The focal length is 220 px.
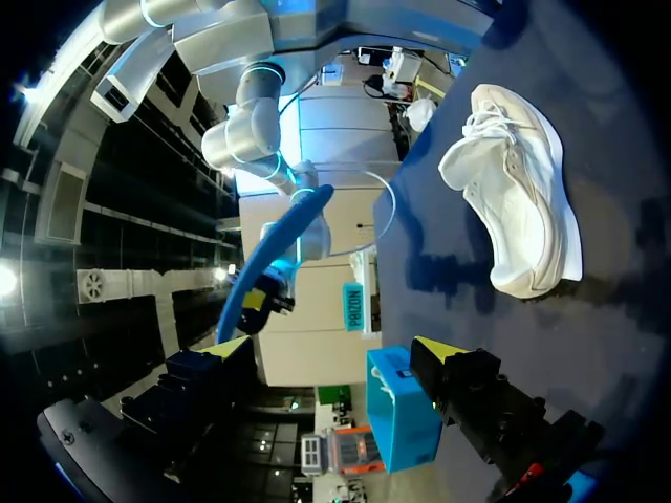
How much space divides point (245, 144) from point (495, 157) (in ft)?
1.490

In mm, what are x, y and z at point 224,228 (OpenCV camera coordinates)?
(-3267, -831, 6074)

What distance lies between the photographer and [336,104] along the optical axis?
2.258m

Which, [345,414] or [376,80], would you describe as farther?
[345,414]

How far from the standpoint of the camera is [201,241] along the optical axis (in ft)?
17.518

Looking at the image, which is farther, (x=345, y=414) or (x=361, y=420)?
(x=345, y=414)

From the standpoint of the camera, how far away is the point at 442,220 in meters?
0.467

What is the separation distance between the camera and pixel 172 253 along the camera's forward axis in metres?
4.280

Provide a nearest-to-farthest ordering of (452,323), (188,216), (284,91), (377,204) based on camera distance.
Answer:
(452,323) → (284,91) → (377,204) → (188,216)

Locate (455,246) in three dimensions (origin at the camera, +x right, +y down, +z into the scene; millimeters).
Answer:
(259, -21, 421)

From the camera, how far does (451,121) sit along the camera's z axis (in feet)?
1.162

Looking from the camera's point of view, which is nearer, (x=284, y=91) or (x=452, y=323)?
(x=452, y=323)

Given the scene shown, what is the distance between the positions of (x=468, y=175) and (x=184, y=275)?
19.644 feet

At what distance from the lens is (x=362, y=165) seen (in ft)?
7.431

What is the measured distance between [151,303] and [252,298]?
522.3 centimetres

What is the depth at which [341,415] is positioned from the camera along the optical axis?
5.177 metres

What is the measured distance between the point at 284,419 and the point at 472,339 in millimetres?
7782

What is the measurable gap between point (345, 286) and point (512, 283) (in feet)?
5.884

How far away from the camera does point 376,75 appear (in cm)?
190.7

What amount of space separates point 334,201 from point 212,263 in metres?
5.098

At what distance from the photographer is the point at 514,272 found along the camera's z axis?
14.8cm

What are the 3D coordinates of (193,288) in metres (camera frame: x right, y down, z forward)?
(-3.732, 0.855, 5.022)

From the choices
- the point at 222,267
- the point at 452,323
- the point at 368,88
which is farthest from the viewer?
the point at 222,267
